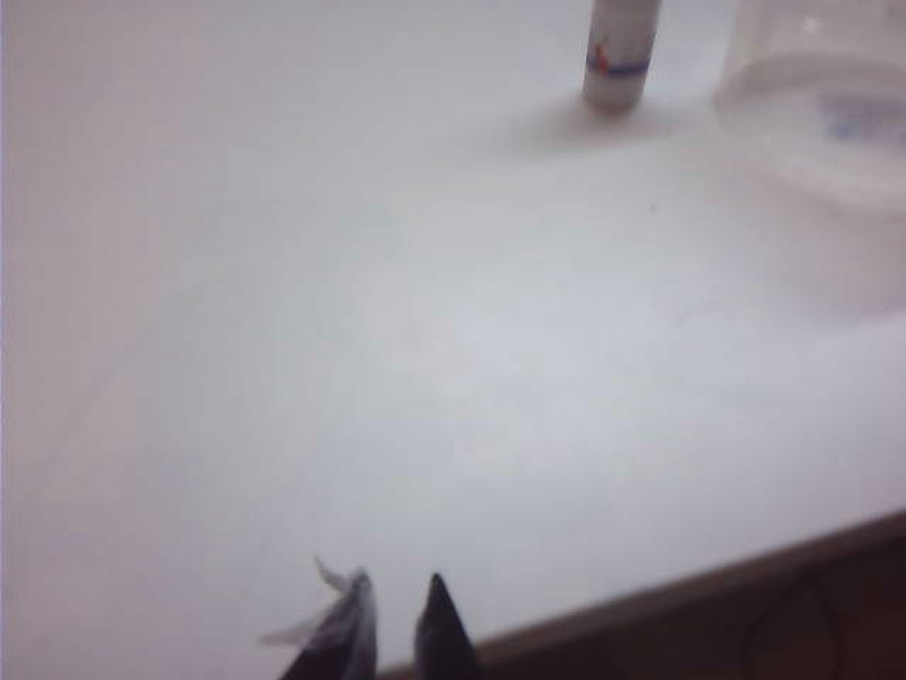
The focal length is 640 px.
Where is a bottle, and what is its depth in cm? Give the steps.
Position in the image: (624, 24)
Opposite edges: (588, 48), (650, 57)
Apparent size = sqrt((650 - 588)**2 + (57 - 48)**2) = 63 px
Physical size ~ 3.1 cm
Depth = focal length * physical size / apparent size = 640 * 3.1 / 63 = 31.5 cm
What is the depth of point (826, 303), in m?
0.253
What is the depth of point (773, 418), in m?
0.221
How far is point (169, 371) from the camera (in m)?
0.238
